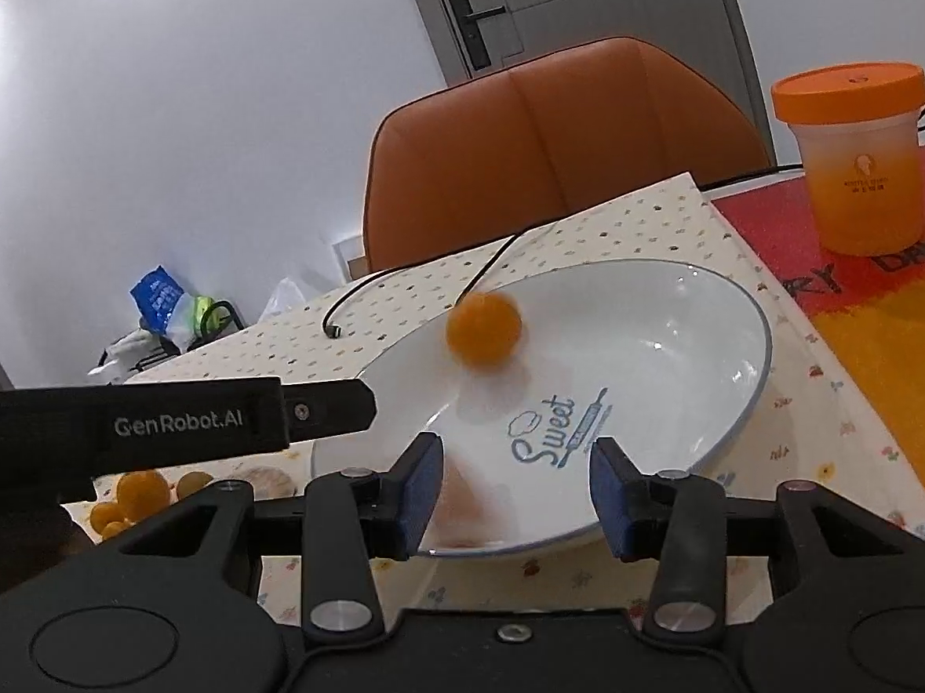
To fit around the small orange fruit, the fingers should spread 0.041 metres.
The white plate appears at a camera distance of 0.271 metres.
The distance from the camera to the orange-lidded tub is 0.284 metres.
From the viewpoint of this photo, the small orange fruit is 0.311 metres away.
